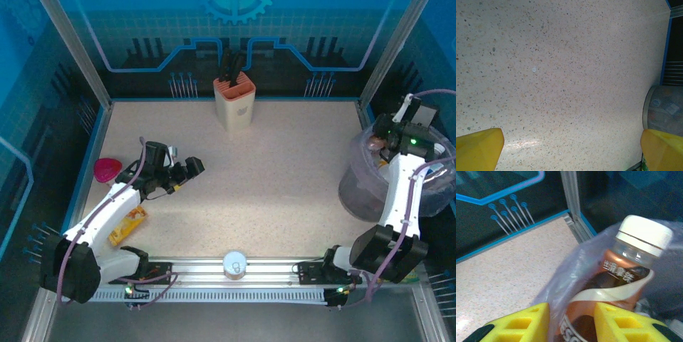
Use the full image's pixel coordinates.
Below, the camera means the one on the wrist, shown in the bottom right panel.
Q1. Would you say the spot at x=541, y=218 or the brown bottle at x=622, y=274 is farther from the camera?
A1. the spot at x=541, y=218

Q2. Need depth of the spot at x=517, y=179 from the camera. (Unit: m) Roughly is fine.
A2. 0.41 m

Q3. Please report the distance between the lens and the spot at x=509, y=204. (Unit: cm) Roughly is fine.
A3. 45 cm

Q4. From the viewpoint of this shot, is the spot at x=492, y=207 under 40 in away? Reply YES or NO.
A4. YES

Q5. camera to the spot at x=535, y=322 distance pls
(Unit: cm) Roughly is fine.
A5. 7 cm

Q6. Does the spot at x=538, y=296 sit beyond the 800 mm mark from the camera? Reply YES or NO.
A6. NO

